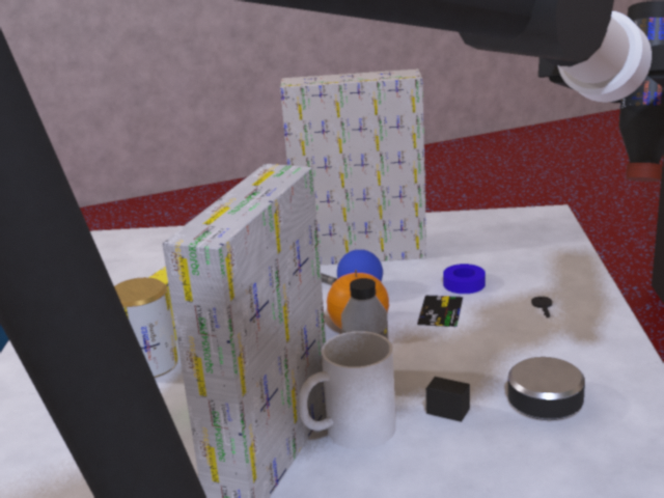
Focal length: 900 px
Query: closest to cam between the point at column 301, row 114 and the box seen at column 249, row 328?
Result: the box seen at column 249, row 328
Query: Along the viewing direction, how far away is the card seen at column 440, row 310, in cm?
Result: 124.2 cm
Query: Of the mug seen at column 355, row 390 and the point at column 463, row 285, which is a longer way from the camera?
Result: the point at column 463, row 285
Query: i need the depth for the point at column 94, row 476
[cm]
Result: 45.3 cm
